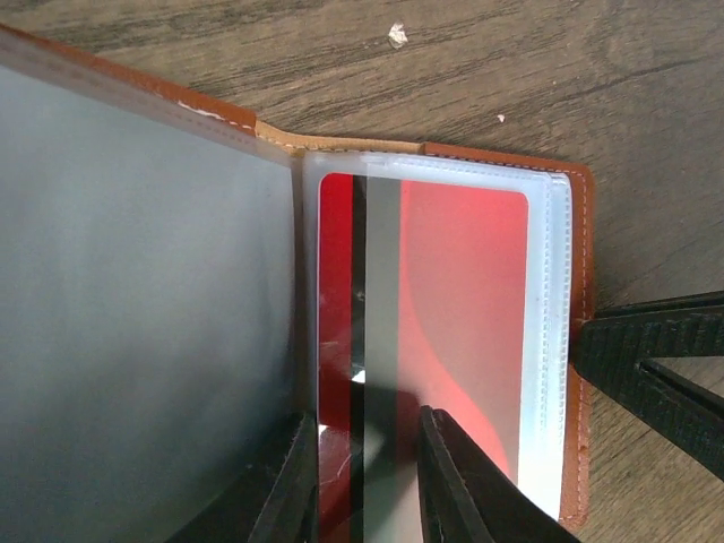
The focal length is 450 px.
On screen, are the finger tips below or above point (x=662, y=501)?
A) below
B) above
B
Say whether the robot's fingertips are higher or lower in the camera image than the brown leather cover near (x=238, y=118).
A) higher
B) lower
B
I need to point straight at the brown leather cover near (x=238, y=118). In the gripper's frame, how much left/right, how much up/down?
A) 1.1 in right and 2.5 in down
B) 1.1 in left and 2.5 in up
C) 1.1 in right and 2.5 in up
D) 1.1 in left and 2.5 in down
B
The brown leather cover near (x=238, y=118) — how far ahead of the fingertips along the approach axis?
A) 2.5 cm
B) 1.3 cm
A
